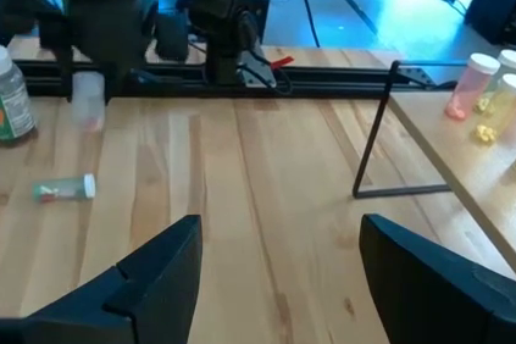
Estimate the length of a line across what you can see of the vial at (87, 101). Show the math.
Actual size ≈ 3.3 cm
Endpoints: (72, 101), (104, 101)
Size in pixels = 104 − 72 = 32 px
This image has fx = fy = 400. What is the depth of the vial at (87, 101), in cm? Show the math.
Depth = focal length × actual size / size in pixels = 400 × 3.3 / 32 = 41.2 cm
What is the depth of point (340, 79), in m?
0.692
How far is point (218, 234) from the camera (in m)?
0.437
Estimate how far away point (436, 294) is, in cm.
7.2
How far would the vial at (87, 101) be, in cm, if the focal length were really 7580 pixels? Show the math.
Depth = focal length × actual size / size in pixels = 7580 × 3.3 / 32 = 781.7 cm
